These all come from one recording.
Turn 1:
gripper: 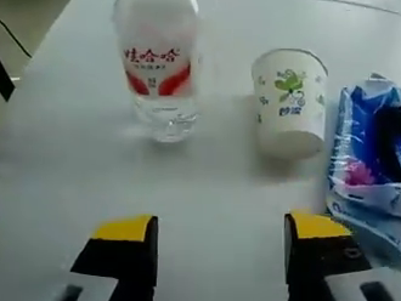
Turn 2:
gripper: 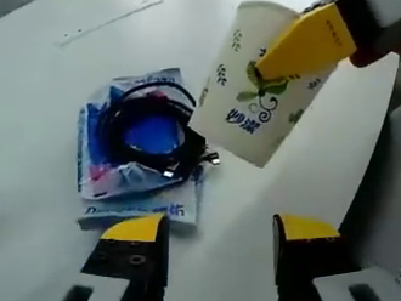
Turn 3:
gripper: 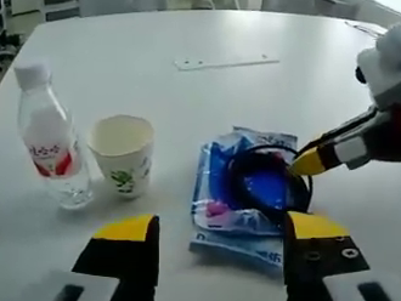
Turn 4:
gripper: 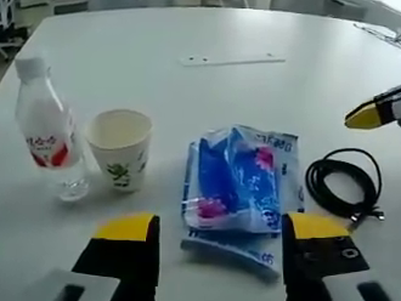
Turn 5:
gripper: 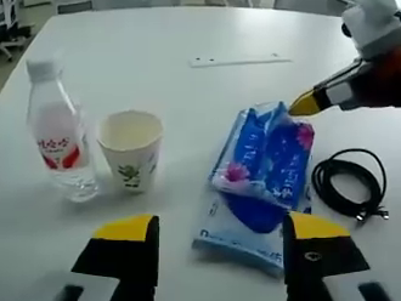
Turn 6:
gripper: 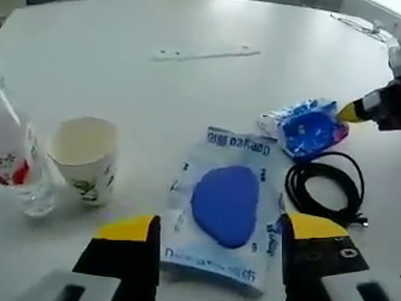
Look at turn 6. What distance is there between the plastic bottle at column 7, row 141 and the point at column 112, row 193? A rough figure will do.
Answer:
about 13 cm
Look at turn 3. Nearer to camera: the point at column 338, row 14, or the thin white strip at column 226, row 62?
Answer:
the thin white strip at column 226, row 62
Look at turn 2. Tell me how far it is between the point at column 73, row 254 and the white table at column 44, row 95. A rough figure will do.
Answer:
about 27 cm
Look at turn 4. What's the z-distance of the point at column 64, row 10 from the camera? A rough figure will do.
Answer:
about 193 cm
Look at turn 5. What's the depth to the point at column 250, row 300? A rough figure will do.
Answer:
about 22 cm
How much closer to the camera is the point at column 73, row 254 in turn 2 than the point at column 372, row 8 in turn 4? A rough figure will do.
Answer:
179 cm
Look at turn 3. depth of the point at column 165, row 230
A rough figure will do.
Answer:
about 27 cm
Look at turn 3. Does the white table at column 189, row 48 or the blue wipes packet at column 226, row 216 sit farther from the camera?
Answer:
the white table
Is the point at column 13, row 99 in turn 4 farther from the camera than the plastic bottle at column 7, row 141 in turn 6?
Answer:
yes
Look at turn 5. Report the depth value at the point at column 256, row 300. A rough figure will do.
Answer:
about 22 cm
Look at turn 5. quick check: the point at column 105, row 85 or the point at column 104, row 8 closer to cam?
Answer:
the point at column 105, row 85
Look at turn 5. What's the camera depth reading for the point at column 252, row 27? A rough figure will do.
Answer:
about 85 cm
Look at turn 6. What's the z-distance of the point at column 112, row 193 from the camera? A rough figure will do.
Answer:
about 28 cm
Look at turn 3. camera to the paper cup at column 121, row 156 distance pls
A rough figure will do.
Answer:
about 24 cm
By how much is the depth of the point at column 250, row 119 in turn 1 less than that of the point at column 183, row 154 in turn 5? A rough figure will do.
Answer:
12 cm
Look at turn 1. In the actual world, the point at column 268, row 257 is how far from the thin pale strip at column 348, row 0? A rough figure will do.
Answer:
about 52 cm
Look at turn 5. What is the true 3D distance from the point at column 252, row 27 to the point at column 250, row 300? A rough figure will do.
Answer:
about 89 cm
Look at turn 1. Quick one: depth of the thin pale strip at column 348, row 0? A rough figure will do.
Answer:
about 40 cm
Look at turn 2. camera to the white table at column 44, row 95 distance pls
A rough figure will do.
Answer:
about 35 cm
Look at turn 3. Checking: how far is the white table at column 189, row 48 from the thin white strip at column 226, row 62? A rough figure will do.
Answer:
about 13 cm
